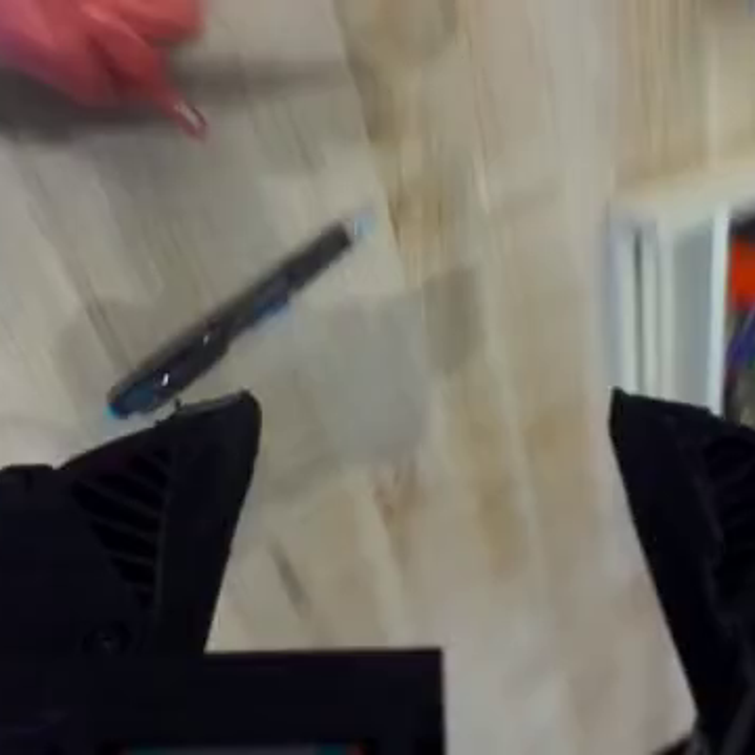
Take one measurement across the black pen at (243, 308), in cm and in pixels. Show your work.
Physical size ≈ 14.0 cm
Edge pixels: (112, 419), (356, 214)
Size in pixels = √((356 − 112)² + (419 − 214)²) = 319 px
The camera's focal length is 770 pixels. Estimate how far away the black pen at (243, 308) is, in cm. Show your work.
Distance = focal length × physical size / size in pixels = 770 × 14.0 / 319 = 33.8 cm
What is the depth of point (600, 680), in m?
0.56
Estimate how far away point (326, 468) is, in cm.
39.5
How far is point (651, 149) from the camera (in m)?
0.40
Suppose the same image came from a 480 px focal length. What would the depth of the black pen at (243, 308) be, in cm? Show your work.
Distance = focal length × physical size / size in pixels = 480 × 14.0 / 319 = 21.1 cm
